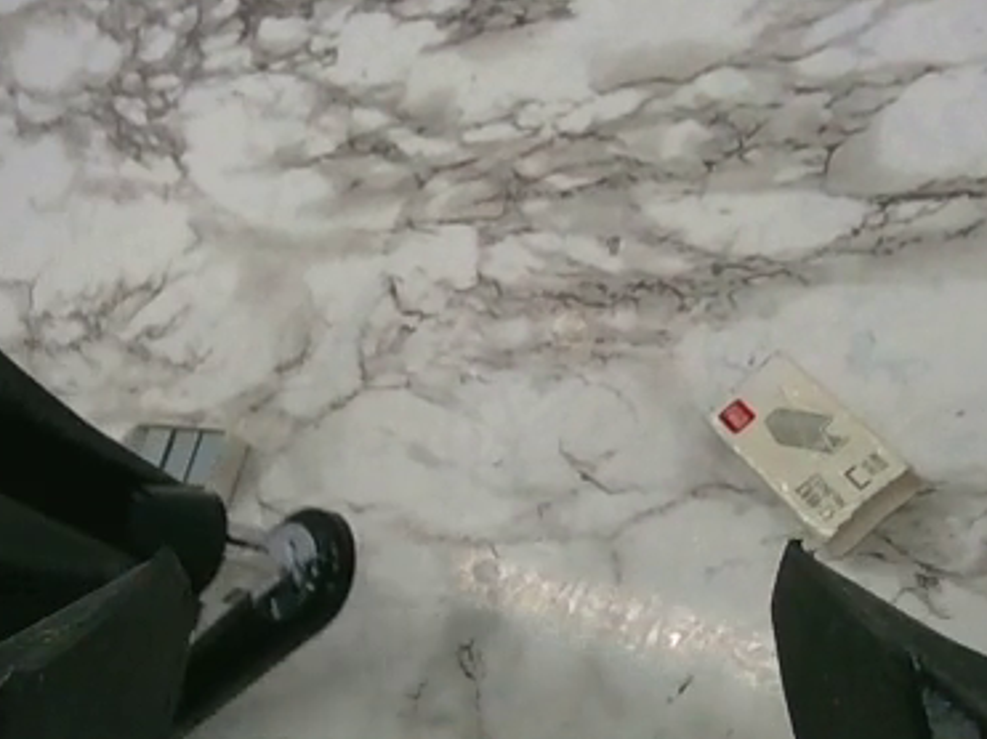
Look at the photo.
<question>The small white box at x=828, y=466 — how long is it? [m] Answer in JSON.</question>
<answer>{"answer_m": 0.055}</answer>
<question>How wide is the small white box at x=828, y=466, for grasping purposes? [m] Answer in JSON.</question>
<answer>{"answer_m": 0.029}</answer>
